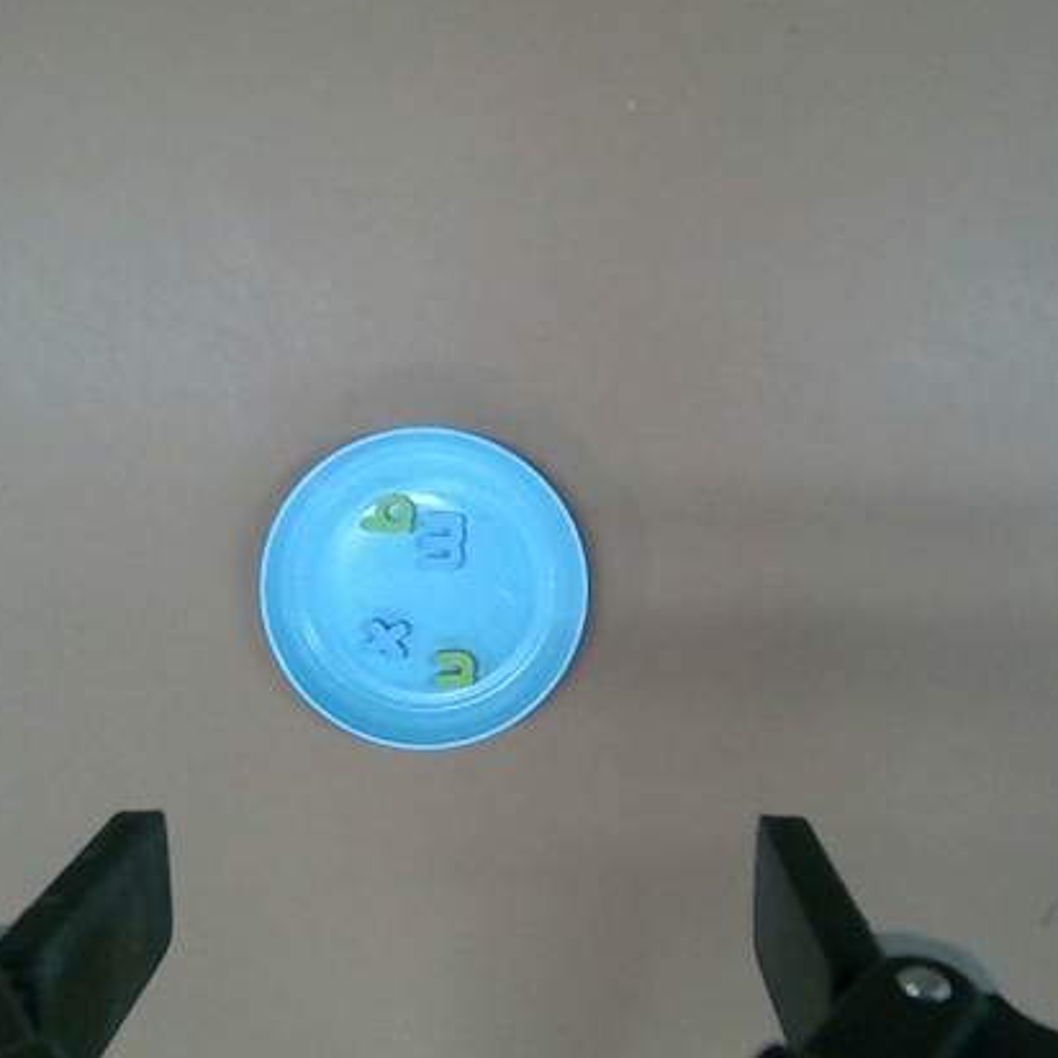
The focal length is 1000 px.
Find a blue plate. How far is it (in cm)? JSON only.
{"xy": [422, 576], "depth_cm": 62.8}
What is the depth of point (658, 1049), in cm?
66.5
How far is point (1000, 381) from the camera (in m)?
0.64
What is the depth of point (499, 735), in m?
0.64
